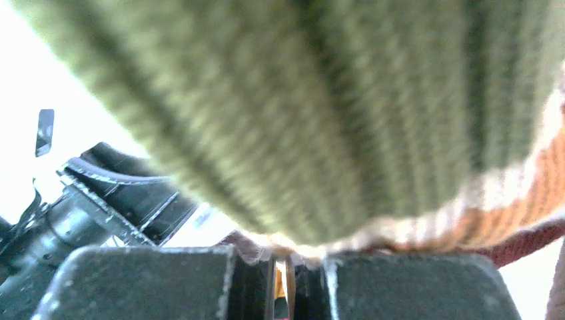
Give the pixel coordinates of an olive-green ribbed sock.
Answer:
(280, 113)

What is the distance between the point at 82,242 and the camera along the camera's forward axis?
257mm

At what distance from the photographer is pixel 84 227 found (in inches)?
9.95

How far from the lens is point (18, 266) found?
0.789 ft

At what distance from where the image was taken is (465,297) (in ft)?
0.10

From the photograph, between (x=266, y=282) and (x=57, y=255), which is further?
(x=57, y=255)

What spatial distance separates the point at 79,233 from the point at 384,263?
11.70 inches

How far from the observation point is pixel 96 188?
0.23m

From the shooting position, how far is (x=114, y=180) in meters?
0.23

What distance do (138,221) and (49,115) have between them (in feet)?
0.39

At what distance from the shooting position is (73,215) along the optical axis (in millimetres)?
248

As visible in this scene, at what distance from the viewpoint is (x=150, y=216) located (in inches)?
9.64

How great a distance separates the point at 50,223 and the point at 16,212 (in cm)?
2.7

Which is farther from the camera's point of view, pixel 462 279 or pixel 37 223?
pixel 37 223

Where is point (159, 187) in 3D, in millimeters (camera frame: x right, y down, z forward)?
(-109, 24, 249)

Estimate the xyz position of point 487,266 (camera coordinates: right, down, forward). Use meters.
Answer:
(0.024, 0.013, 0.034)
